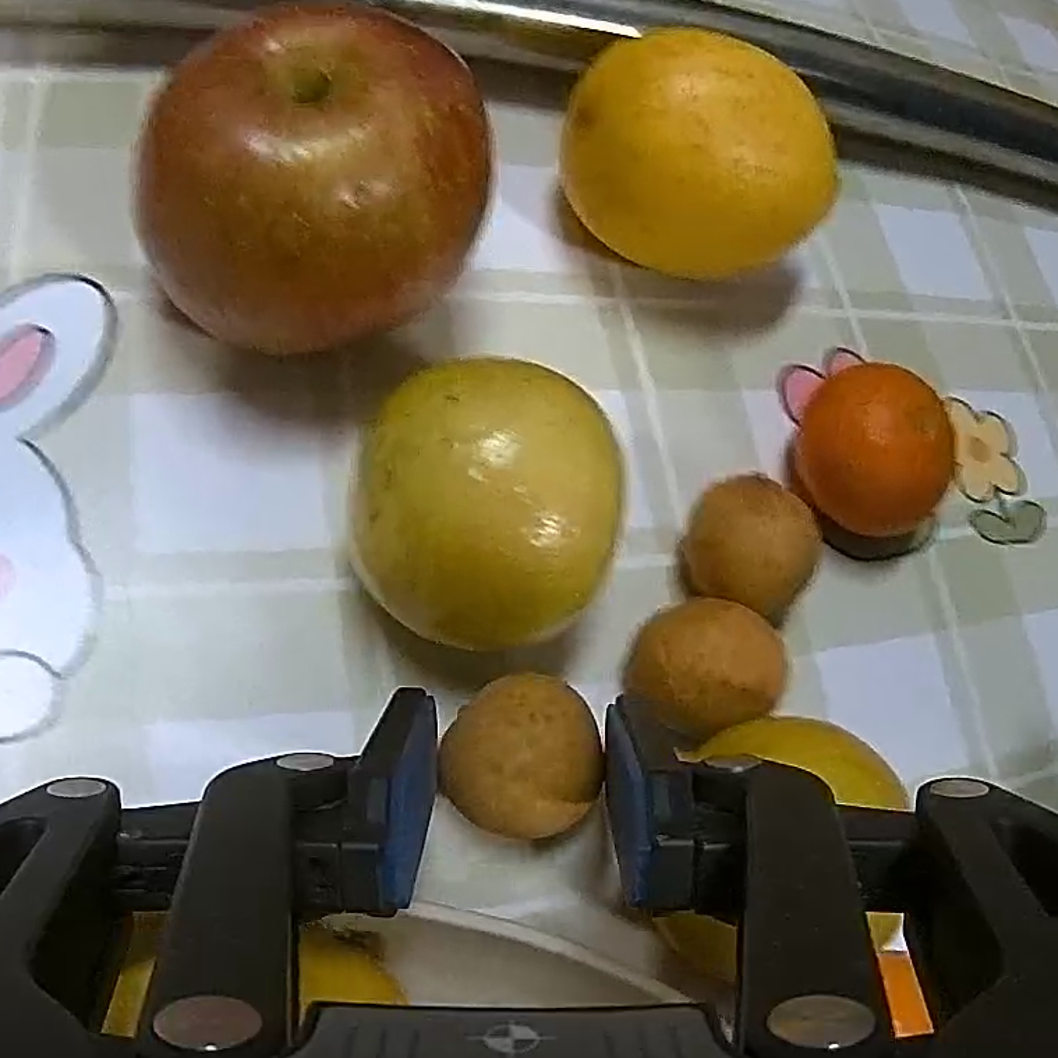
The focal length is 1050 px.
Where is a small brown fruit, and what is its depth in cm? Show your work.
Location: (522, 756)
Edge pixels: (466, 818), (583, 701)
Apparent span = √((583 - 466)² + (818 - 701)²) = 165 px
Physical span ≈ 2.6 cm
Distance from the camera = focal length × physical span / apparent span = 1050 × 2.6 / 165 = 16.5 cm
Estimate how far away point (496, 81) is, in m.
0.25
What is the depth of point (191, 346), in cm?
19.3
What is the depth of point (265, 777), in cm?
10.3
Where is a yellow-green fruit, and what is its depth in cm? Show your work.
Location: (491, 478)
Edge pixels: (464, 647), (508, 360)
Apparent span = √((508 - 464)² + (647 - 360)²) = 290 px
Physical span ≈ 4.6 cm
Distance from the camera = focal length × physical span / apparent span = 1050 × 4.6 / 290 = 16.7 cm
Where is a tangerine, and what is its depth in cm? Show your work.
Location: (870, 460)
Edge pixels: (855, 532), (897, 366)
Apparent span = √((897 - 855)² + (532 - 366)²) = 171 px
Physical span ≈ 3.6 cm
Distance from the camera = focal length × physical span / apparent span = 1050 × 3.6 / 171 = 22.1 cm
